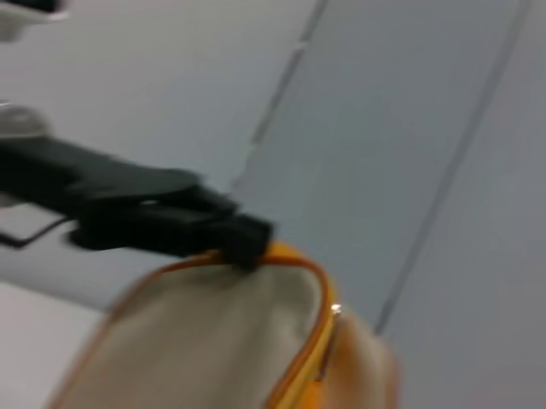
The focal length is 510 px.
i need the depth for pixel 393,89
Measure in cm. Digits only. 69
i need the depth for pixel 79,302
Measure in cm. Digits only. 79
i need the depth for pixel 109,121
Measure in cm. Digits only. 75
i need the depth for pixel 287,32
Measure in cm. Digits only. 87
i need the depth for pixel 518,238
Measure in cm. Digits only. 52
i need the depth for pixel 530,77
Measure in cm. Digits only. 57
